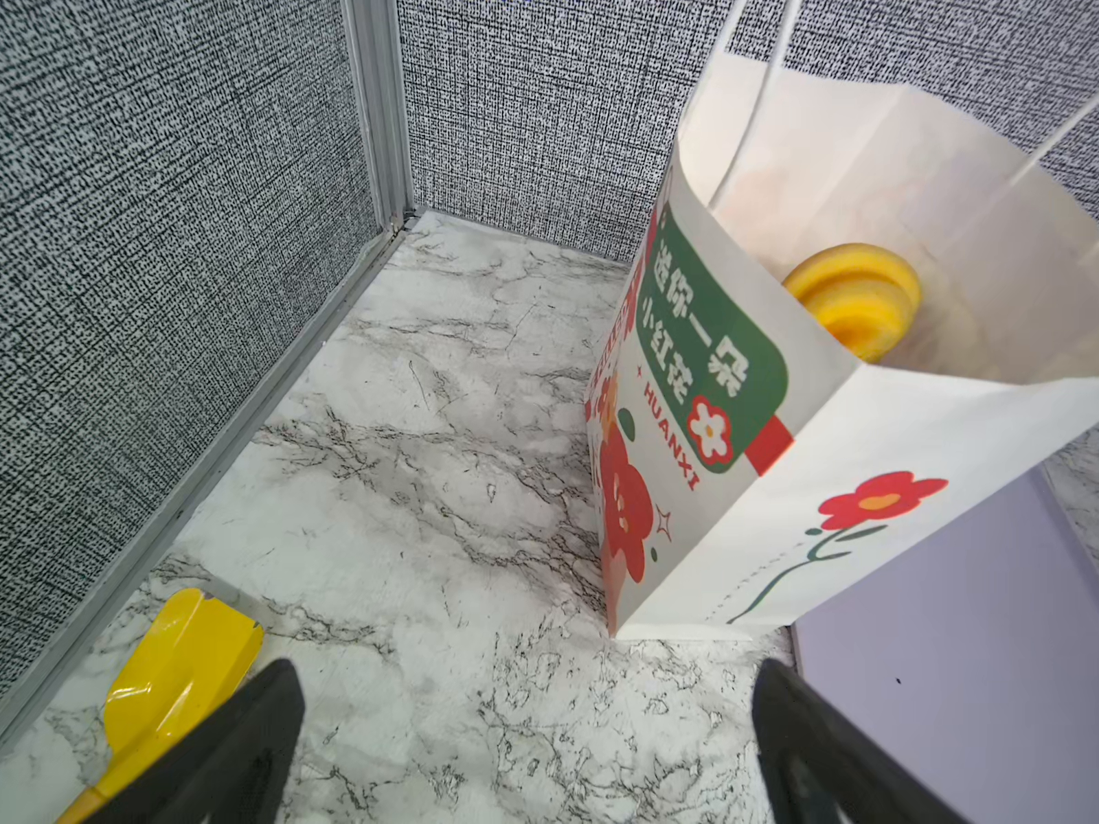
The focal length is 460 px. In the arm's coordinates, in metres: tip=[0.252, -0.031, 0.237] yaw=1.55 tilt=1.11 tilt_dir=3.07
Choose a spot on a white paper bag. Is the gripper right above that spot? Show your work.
White paper bag: pixel (784, 461)
Where the gripper would land: (475, 750)
Gap right in the picture ≈ 0.089 m
Gap up in the picture ≈ 0.063 m
Picture right, in the arm's axes = (cos(yaw), sin(yaw)) = (cos(1.55), sin(1.55)) = (0.021, 1.000)
Picture up, in the arm's axes = (-sin(yaw), cos(yaw)) = (-1.000, 0.021)
Move = gap right · picture right + gap up · picture up = 0.089 · (0.021, 1.000) + 0.063 · (-1.000, 0.021) = (-0.061, 0.090) m
Goal = tip + move = (0.252, -0.031) + (-0.061, 0.090) = (0.191, 0.059) m
Distance to move = √((-0.061)² + 0.090²) = 0.109 m
Lined up (within 0.02 m)? 0.109 ≥ 0.02, so no
